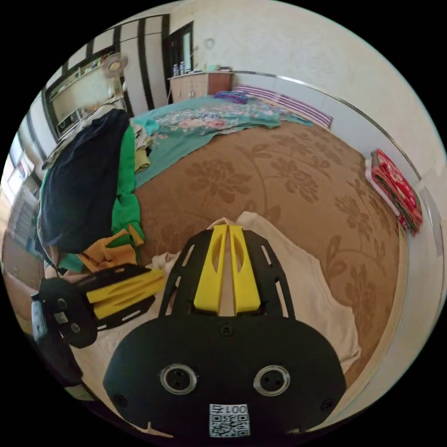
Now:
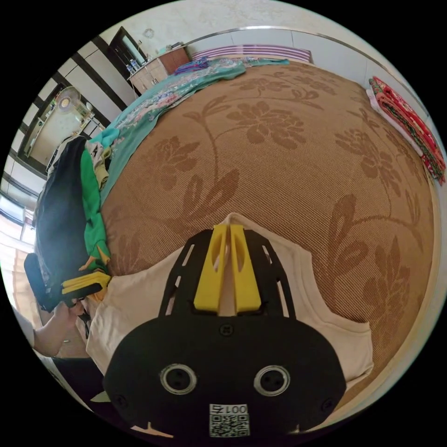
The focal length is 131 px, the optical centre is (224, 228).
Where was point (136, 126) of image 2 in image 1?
[187, 133]
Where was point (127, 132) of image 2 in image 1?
[174, 133]
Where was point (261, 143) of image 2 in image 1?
[293, 193]
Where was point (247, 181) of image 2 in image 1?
[285, 215]
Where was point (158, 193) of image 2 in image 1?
[216, 202]
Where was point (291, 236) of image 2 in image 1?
[308, 252]
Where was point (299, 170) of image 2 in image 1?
[313, 217]
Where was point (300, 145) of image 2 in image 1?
[315, 201]
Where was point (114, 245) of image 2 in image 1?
[153, 231]
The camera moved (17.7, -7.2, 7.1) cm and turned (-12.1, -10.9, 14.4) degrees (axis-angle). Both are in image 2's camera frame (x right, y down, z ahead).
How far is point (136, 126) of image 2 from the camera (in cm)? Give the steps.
In image 1: (187, 133)
Lens distortion: too large to triangulate
Depth ≈ 40.1 cm
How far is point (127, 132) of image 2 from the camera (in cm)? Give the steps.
In image 1: (174, 133)
Lens distortion: too large to triangulate
Depth ≈ 43.9 cm
